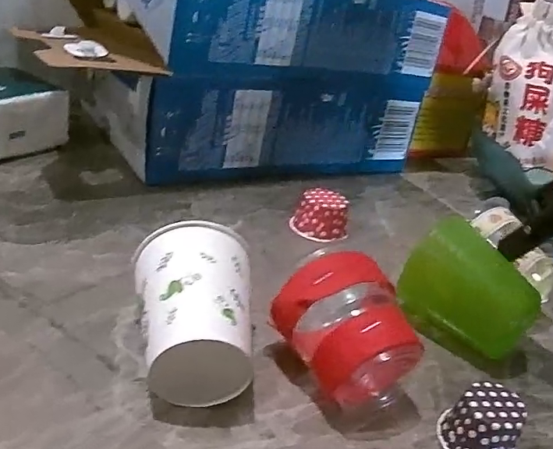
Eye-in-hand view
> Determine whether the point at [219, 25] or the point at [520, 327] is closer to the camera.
point at [520, 327]
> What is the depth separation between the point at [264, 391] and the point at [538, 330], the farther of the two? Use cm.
11.1
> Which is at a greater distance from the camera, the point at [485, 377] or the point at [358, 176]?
point at [358, 176]
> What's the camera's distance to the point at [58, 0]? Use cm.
62.3
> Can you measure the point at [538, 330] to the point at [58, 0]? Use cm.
61.4
